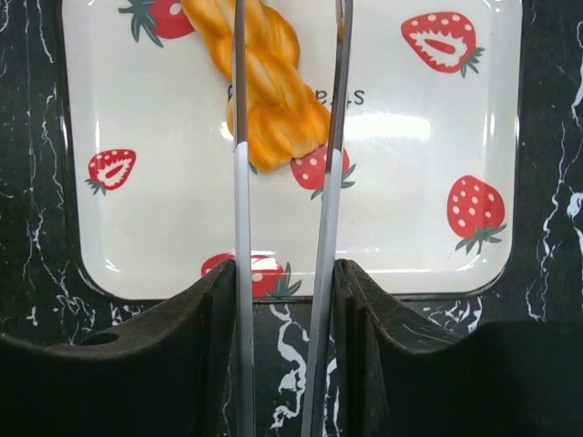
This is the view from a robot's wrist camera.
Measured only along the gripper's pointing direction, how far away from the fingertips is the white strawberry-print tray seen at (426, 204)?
13.5 centimetres
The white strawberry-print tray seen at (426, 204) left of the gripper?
No
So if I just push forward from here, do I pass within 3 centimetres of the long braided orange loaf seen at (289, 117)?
No
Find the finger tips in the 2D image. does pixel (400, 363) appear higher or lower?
Lower
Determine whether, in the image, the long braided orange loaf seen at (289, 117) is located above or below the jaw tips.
Above
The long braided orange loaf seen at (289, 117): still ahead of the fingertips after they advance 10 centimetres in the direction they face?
Yes
